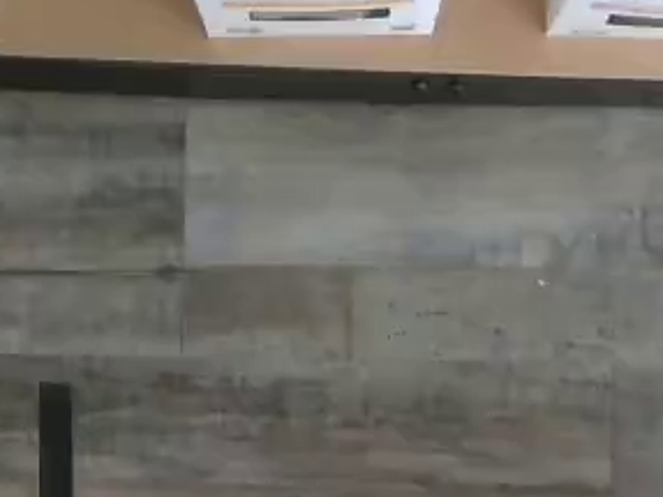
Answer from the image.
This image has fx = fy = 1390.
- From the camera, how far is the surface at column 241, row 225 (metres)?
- 0.806 metres
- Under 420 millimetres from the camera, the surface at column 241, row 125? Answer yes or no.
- no
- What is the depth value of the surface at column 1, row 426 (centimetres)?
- 79.1 centimetres
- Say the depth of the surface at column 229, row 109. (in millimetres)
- 818 millimetres
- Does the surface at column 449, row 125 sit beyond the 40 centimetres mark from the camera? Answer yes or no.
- yes
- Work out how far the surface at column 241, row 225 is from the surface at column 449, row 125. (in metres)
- 0.134 metres
